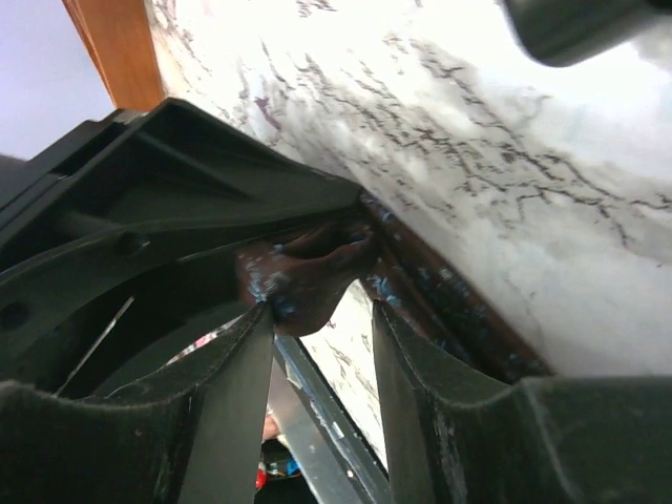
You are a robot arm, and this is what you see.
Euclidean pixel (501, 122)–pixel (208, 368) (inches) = 3.3
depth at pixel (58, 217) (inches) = 4.6
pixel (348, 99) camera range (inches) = 5.6
